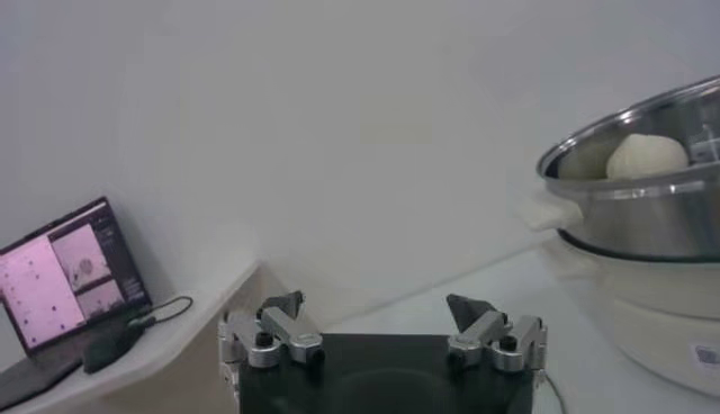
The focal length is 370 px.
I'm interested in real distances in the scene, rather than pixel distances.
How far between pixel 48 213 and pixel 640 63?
1.237 meters

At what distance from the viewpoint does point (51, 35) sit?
74.8 cm

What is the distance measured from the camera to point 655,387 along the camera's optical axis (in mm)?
361

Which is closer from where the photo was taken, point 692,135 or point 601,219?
point 601,219

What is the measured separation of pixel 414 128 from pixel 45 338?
0.964 meters

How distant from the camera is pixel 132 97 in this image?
0.756 meters

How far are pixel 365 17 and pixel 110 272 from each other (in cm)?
75.1

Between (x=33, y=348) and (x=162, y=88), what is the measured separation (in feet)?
2.274

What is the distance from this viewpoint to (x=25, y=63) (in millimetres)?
768

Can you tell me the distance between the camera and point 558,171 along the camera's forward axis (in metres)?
0.450

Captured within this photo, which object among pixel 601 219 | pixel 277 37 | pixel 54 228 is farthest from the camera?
pixel 54 228

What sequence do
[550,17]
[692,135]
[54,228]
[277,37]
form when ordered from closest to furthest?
[692,135] < [550,17] < [277,37] < [54,228]

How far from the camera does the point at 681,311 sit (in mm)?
303

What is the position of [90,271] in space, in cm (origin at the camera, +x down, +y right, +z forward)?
(14.0, -60.1, 81.2)

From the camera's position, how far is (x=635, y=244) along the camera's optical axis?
11.84 inches

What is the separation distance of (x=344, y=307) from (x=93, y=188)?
615mm

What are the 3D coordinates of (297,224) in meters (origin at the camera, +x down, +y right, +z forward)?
(0.033, -0.134, 0.775)

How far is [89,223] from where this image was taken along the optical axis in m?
0.800

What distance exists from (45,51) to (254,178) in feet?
1.661

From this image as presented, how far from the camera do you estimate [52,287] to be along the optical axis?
83.6 centimetres

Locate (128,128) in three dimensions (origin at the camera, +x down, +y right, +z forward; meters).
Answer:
(-0.168, -0.490, 0.773)

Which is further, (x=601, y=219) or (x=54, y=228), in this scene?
(x=54, y=228)
